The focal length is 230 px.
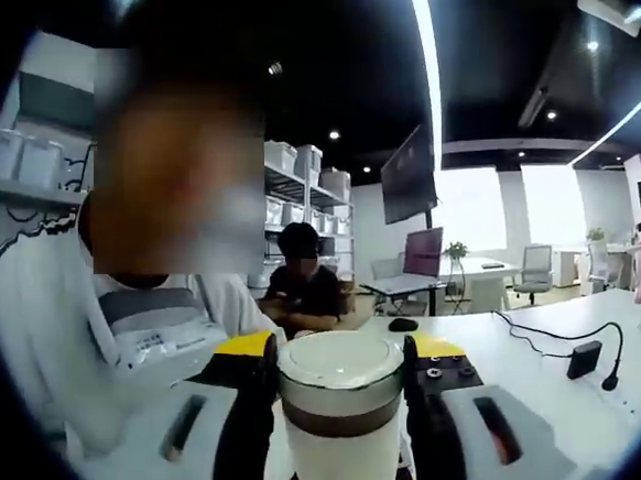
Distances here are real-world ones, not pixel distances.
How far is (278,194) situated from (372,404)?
266.4 cm

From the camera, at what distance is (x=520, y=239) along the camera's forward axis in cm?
338.3

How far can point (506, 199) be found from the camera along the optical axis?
3598 millimetres

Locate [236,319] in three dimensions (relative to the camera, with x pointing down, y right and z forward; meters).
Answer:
(0.162, -0.172, 0.431)

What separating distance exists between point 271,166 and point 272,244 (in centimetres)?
82.5

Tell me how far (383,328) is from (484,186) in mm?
4590

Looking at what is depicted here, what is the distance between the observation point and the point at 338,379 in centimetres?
7.3

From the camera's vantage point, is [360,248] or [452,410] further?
[360,248]

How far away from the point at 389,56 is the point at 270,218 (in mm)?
2130

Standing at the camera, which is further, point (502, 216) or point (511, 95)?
point (502, 216)

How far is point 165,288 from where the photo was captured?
0.31m

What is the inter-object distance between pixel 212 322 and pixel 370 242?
14.850 feet

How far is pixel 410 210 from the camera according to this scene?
1005 millimetres

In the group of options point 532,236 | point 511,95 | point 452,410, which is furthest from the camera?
point 532,236

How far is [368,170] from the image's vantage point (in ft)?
15.67

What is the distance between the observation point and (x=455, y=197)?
13.217ft

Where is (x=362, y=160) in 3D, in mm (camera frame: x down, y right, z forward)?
(-1620, 848, 4467)

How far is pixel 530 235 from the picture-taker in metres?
3.27

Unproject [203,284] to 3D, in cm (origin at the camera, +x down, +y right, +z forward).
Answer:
(8.5, -22.1, 39.3)

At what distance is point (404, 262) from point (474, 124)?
3.32m

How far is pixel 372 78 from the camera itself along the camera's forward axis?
2.26 m

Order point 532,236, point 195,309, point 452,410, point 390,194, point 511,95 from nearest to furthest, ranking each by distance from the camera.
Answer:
point 452,410 → point 195,309 → point 390,194 → point 511,95 → point 532,236

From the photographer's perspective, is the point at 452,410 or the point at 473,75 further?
the point at 473,75
